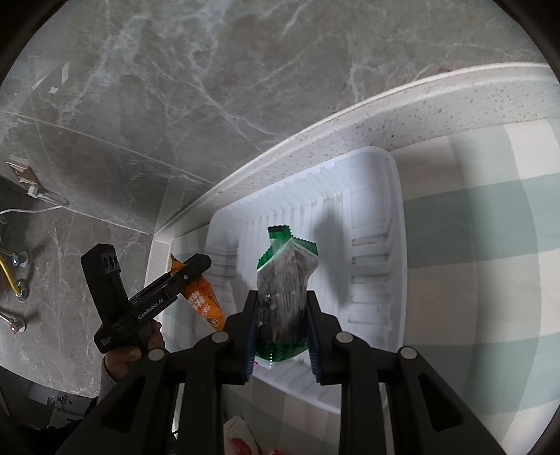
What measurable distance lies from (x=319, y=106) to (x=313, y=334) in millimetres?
150

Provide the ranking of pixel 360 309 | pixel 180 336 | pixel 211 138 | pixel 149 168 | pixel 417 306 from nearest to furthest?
pixel 417 306 < pixel 360 309 < pixel 211 138 < pixel 149 168 < pixel 180 336

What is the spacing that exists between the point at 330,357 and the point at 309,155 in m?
0.157

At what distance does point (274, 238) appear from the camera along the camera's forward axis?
0.116m

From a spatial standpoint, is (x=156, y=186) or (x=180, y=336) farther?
(x=180, y=336)

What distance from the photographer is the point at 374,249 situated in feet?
0.503

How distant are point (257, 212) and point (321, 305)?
0.144 meters

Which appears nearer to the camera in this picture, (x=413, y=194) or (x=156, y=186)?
(x=413, y=194)

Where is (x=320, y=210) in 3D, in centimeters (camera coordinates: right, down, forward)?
(3.9, -3.0, 20.4)

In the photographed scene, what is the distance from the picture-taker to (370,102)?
118mm

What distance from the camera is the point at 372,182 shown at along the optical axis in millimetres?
156

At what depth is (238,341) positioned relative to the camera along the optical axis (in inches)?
3.14

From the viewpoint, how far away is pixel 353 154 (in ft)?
0.503

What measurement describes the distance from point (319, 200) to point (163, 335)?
57.5 centimetres

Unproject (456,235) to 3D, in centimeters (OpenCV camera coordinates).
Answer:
(11.7, -0.4, 10.6)

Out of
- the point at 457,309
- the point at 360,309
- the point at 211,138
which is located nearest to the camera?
the point at 457,309

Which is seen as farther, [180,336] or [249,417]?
[180,336]

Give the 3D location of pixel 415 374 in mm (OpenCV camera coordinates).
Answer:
(46, 46, 52)

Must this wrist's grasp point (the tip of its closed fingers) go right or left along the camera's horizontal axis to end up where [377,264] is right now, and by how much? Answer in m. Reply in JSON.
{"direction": "right", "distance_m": 0.072}

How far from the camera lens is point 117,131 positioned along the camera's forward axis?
15.6cm

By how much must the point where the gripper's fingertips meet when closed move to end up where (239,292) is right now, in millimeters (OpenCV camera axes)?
(-53, 31, 143)

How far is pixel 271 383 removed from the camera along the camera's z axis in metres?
0.155

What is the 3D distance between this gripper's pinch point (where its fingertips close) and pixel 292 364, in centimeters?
8.9

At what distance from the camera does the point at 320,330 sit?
85mm

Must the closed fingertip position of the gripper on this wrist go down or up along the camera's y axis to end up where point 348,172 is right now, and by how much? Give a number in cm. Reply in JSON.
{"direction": "up", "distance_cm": 9.4}

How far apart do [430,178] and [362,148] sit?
0.058 metres

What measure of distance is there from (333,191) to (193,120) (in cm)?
14.4
